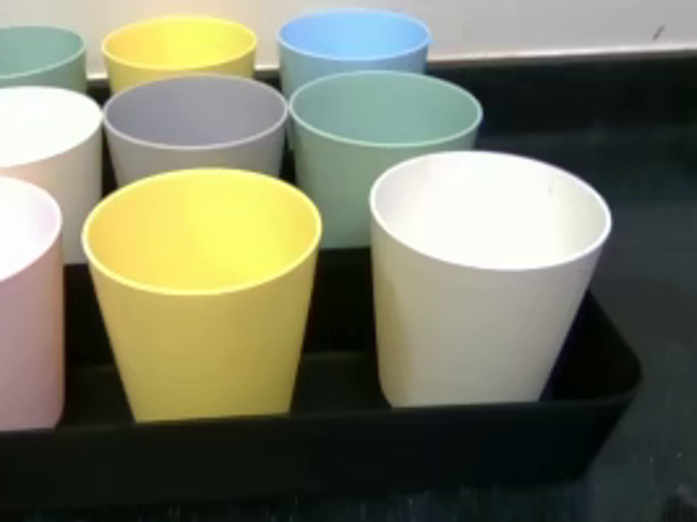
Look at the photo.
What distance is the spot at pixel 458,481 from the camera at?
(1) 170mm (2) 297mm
2

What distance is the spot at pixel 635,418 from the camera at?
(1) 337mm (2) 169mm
1

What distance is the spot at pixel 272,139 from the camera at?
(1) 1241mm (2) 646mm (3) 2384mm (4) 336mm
4

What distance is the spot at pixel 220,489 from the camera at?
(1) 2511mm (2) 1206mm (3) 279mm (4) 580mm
3

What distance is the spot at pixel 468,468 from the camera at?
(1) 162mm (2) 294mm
2

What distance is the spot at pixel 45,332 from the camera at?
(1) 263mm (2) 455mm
1

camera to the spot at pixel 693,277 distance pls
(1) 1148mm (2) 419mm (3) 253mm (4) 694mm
2

